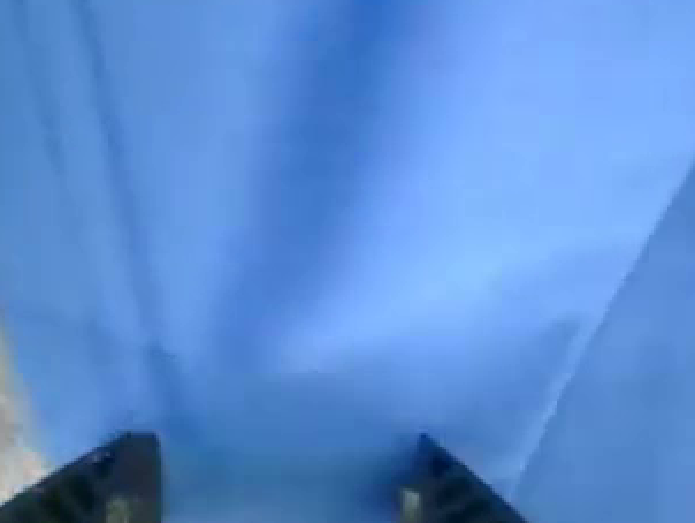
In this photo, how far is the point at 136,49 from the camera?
0.366 feet

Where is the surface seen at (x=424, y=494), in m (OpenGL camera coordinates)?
(0.009, -0.027, -0.123)

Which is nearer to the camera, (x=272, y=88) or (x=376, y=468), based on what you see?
(x=272, y=88)

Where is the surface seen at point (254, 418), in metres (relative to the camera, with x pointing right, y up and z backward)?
(-0.012, -0.021, -0.137)

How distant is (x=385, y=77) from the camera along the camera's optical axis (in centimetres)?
11.9

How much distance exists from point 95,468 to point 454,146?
0.06m

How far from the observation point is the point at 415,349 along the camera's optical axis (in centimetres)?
13.0

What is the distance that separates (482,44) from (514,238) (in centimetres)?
2.3

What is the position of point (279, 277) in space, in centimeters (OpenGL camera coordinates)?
(-0.8, -0.2, -12.6)

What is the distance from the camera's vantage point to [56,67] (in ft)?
0.37

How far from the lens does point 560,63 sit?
11.9 cm

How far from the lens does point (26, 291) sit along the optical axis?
5.02 inches

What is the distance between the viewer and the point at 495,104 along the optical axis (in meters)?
0.12

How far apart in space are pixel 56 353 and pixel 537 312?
2.42 inches

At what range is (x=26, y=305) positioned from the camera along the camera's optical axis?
0.13 m

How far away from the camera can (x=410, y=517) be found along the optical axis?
122 millimetres

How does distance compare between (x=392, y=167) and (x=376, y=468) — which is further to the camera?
(x=376, y=468)

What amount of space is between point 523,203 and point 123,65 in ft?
0.16
